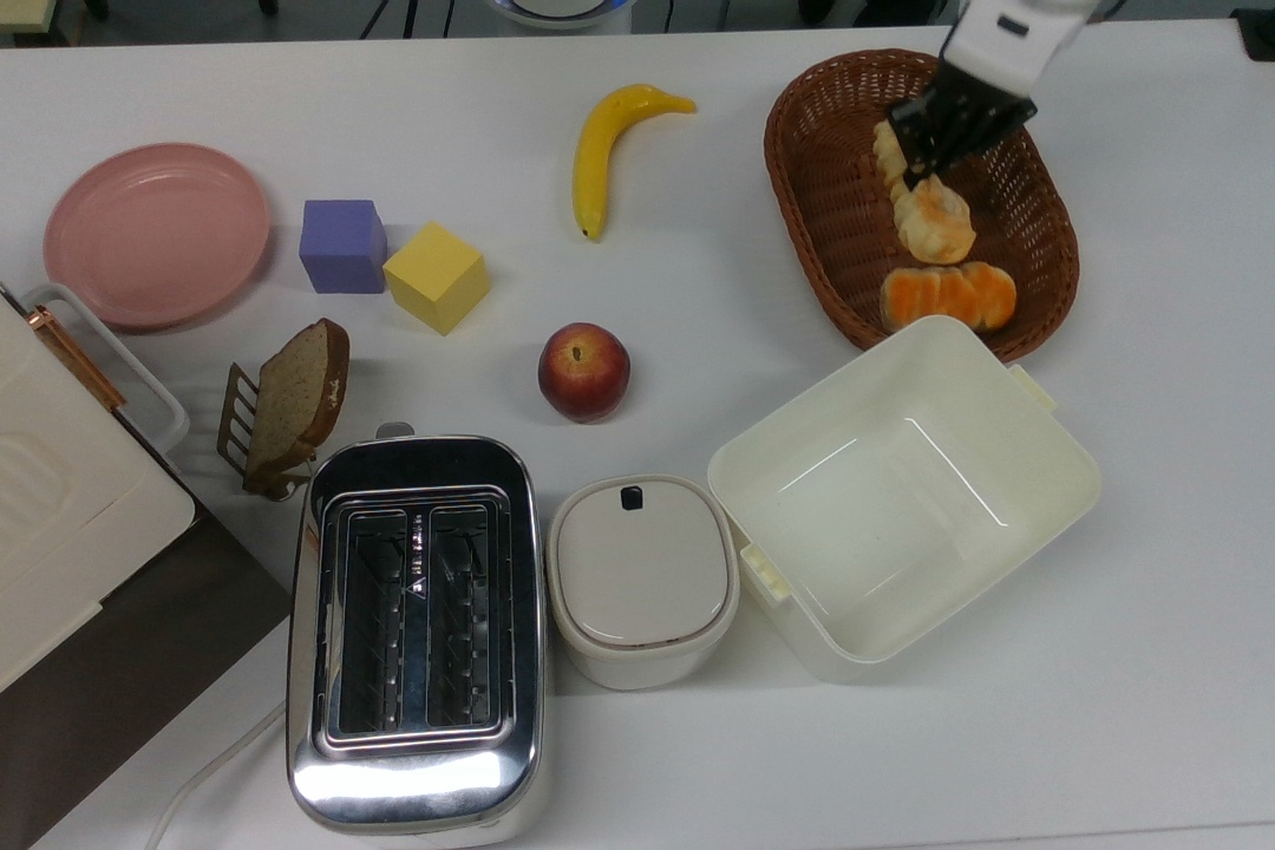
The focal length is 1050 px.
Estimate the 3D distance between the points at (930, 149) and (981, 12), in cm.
17.0
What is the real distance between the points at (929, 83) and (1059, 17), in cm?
12.2
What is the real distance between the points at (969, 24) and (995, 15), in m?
0.019
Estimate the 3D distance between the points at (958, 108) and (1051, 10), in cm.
12.1
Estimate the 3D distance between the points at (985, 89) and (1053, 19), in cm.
8.0
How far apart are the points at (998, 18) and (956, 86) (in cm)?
8.8
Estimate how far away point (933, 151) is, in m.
0.859
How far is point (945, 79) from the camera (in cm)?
79.5
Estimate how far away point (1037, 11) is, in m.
0.702
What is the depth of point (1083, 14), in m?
0.710
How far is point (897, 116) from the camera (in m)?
0.821
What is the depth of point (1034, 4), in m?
0.702
